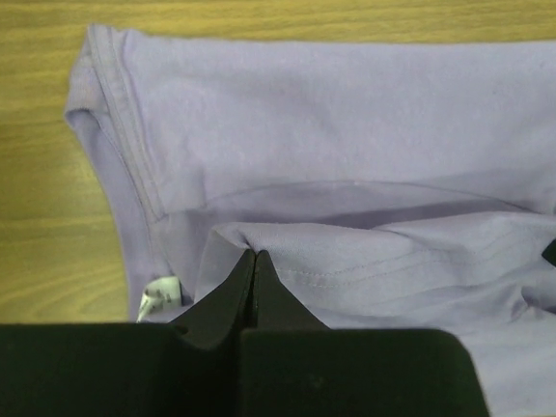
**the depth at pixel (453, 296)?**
About 0.214 metres

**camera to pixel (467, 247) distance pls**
About 0.194 metres

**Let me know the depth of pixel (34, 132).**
About 0.183 metres

